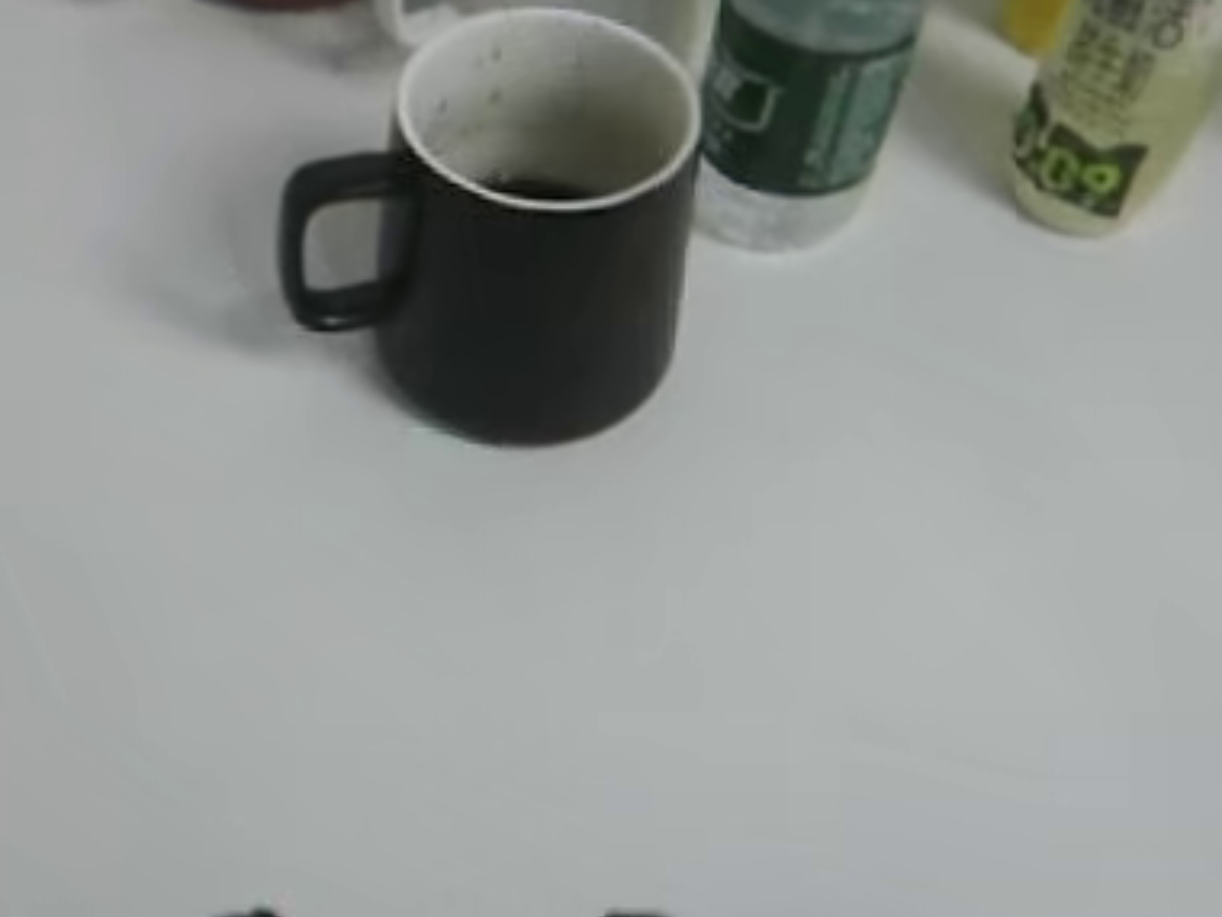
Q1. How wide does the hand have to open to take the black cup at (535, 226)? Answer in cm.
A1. It's about 10.8 cm across.

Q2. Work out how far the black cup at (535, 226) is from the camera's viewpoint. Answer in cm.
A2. Close to 39.5 cm.

